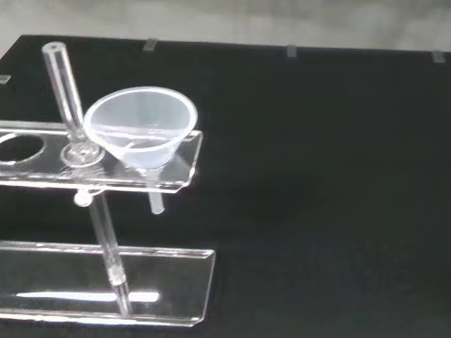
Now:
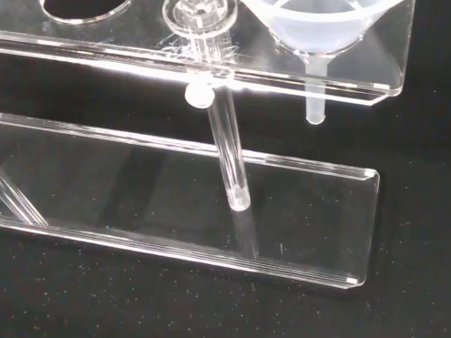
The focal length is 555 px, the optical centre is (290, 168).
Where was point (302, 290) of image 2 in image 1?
[161, 330]
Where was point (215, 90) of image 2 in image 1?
[94, 196]
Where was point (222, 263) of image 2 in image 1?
[106, 321]
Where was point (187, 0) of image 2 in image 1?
[75, 148]
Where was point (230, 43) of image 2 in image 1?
[100, 167]
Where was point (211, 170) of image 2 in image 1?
[98, 262]
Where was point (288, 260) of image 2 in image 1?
[151, 312]
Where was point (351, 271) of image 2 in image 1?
[194, 314]
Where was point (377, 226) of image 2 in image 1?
[213, 285]
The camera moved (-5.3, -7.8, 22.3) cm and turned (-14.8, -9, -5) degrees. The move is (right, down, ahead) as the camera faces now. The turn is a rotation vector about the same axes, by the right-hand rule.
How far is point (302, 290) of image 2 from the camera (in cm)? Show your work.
In image 1: (161, 330)
Lens distortion: small
Without the rotation = (161, 330) rotated by (14.8, 9, 5) degrees = (247, 173)
Disparity in y = 173 − 290 = -117 px
Pixels from centre = 173 − 168 = 5 px
Depth = (focal length × move down − pixels from centre × move ahead) ÷ disparity = (555 × (-7.8) − 5 × 22.3) ÷ (-117) = (-4329 − 111.5) ÷ (-117) = -4440.5 ÷ (-117) = 38.0 cm
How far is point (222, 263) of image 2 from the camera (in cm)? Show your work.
In image 1: (106, 321)
Lens distortion: small
Without the rotation = (106, 321) rotated by (14.8, 9, 5) degrees = (198, 159)
Disparity in y = 159 − 263 = -104 px
Pixels from centre = 159 − 168 = -9 px
Depth = (focal length × move down − pixels from centre × move ahead) ÷ disparity = (555 × (-7.8) − (-9) × 22.3) ÷ (-104) = (-4329 − (-200.7)) ÷ (-104) = -4128.3 ÷ (-104) = 39.7 cm
